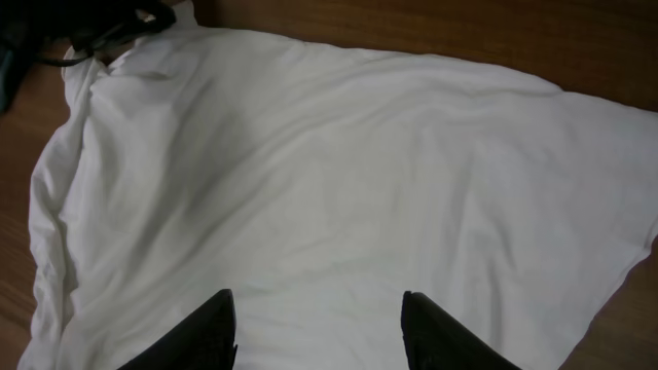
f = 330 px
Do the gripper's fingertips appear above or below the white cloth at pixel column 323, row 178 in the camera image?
below
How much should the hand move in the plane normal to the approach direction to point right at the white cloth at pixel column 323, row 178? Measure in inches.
left by 0.2 in, then down by 2.8 in
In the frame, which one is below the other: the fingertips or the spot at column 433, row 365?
the spot at column 433, row 365
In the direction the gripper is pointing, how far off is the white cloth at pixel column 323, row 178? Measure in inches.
10.0 in
